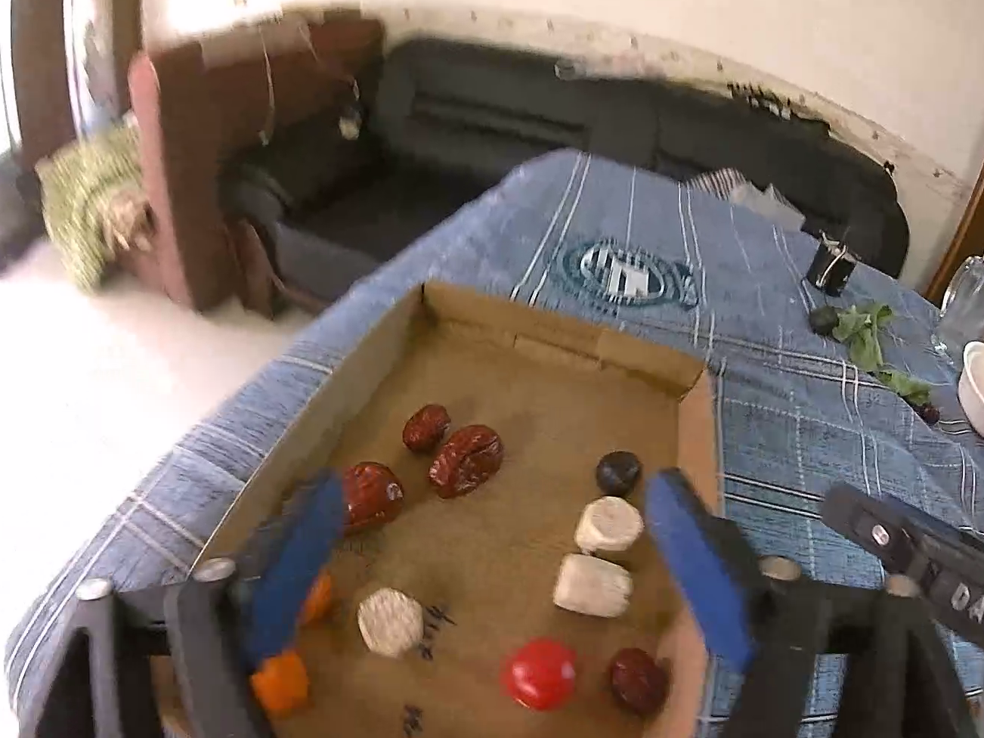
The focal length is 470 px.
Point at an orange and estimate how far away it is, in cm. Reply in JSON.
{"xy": [283, 685], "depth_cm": 12.7}
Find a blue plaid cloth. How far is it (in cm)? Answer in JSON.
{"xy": [581, 234], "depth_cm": 48.3}
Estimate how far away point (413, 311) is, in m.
0.310
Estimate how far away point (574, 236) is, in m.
0.476
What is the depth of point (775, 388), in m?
0.327
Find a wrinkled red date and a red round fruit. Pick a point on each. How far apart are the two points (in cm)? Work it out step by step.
Wrinkled red date: at (468, 460), depth ≈ 22.4 cm
Red round fruit: at (539, 675), depth ≈ 14.5 cm
Gap in the image plane ≈ 7.6 cm
Depth gap = 22.4 - 14.5 = 7.9 cm
Total distance = sqrt(gap in the image plane^2 + depth gap^2) = sqrt(7.6^2 + 7.9^2) = 11.0 cm
